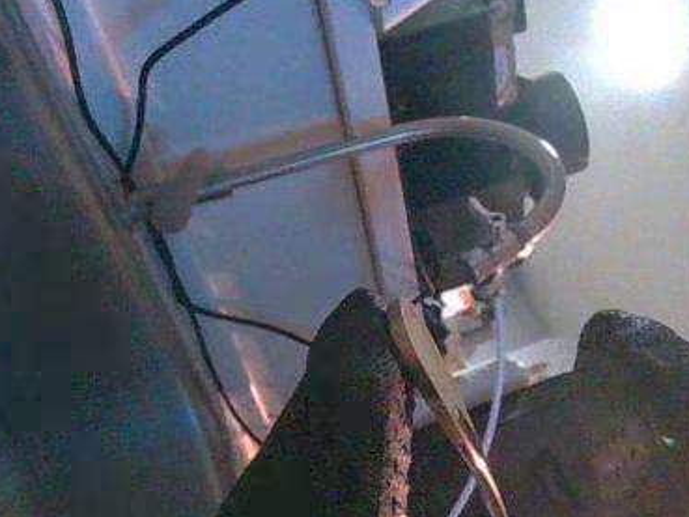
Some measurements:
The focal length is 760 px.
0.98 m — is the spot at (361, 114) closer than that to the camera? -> Yes.
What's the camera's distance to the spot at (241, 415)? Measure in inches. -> 32.0 in.
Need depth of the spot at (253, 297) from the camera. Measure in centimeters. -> 74.2 cm.
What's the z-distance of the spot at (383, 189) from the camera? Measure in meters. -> 0.687 m.
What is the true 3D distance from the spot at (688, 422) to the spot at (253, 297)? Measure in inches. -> 26.9 in.
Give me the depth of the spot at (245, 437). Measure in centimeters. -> 82.0 cm.
